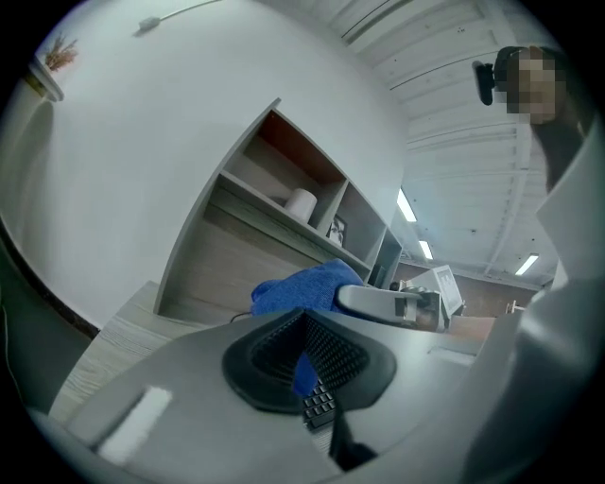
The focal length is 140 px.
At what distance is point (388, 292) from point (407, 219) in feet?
9.881

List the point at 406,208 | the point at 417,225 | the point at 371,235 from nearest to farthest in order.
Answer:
the point at 371,235 < the point at 406,208 < the point at 417,225

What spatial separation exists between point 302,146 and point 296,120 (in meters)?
0.267

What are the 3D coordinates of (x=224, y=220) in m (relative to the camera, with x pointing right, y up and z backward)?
(-0.227, 0.058, -0.388)

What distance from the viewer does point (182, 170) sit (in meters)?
0.299

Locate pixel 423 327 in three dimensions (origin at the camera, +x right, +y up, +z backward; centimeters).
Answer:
(14.7, -10.5, -12.4)

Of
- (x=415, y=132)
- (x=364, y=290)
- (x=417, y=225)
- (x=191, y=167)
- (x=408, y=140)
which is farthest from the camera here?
(x=417, y=225)

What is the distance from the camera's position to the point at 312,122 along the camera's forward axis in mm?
542

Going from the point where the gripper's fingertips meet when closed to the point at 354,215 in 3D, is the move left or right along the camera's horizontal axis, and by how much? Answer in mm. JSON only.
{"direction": "right", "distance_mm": 239}

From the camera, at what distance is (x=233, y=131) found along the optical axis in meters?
0.347

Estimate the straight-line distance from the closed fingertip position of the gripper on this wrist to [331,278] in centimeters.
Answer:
5.6

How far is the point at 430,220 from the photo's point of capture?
2.598m

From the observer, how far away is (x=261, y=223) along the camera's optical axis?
1.414ft

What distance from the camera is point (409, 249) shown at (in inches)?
166.87

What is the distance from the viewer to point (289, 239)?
1.598ft

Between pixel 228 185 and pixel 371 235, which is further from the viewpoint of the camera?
pixel 371 235

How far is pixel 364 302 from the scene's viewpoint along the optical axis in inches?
5.41

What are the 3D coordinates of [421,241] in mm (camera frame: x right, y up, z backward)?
(3333, -29, -3308)

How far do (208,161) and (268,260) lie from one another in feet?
1.182

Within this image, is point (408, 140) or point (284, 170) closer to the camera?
point (284, 170)

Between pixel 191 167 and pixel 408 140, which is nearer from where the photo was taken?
pixel 191 167

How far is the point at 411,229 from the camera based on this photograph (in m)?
3.297

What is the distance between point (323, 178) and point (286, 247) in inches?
11.15

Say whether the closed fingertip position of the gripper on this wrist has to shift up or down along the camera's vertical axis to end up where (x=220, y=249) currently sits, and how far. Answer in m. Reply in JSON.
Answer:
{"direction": "up", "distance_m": 0.028}

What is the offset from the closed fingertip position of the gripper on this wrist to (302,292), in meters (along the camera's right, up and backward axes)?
(-0.008, -0.004, -0.041)

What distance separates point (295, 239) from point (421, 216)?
354.6cm

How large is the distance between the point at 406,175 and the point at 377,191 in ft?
6.543
